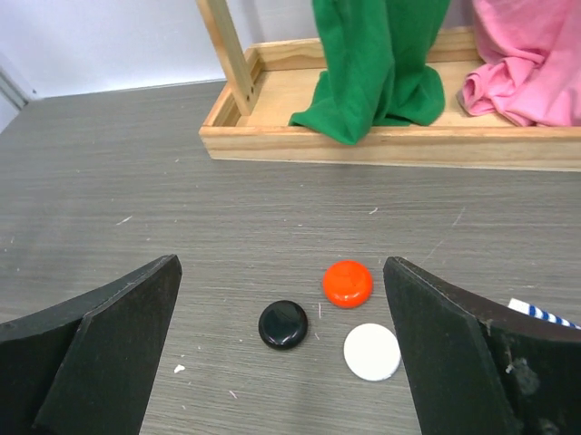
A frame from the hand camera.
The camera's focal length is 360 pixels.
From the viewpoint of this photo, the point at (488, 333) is 7.4 cm away.
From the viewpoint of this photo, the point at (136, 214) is 50.3 cm away.
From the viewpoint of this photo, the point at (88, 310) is 8.8 cm away.
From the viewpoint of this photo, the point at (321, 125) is 42.3 cm away.
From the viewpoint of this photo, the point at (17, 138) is 70.9 cm away.
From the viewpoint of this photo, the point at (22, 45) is 71.8 cm away.
